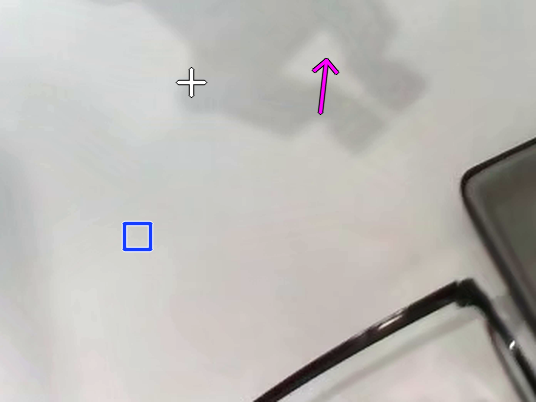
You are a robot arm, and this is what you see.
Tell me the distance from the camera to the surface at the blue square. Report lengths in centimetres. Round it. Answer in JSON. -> {"result_cm": 33}
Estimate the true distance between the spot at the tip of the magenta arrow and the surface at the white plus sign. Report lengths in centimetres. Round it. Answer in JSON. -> {"result_cm": 5}
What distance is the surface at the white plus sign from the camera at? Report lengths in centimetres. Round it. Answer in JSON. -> {"result_cm": 35}
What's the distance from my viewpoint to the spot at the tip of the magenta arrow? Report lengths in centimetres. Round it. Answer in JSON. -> {"result_cm": 34}
